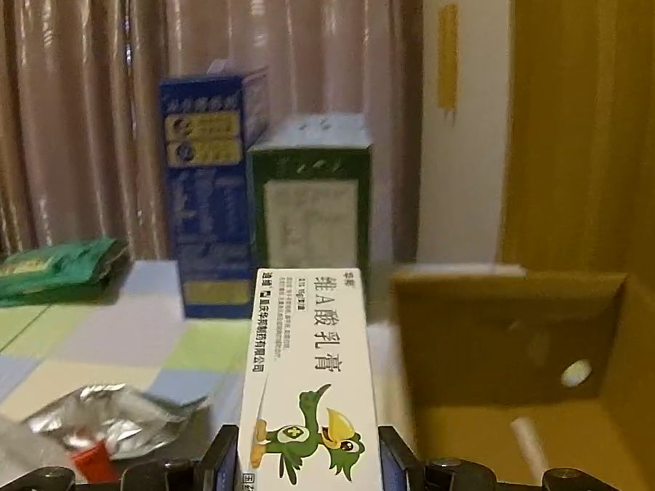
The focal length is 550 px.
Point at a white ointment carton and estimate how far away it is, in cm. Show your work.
Position in the image: (308, 386)
Opposite edges: (237, 428), (377, 425)
Size in pixels = sqrt((377 - 237)**2 + (428 - 425)**2) = 140 px
Real size ~ 3.4 cm
Depth = focal length * real size / size in pixels = 550 * 3.4 / 140 = 13.4 cm
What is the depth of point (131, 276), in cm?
74.8
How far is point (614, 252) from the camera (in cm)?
72.9
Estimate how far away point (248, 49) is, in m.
1.401
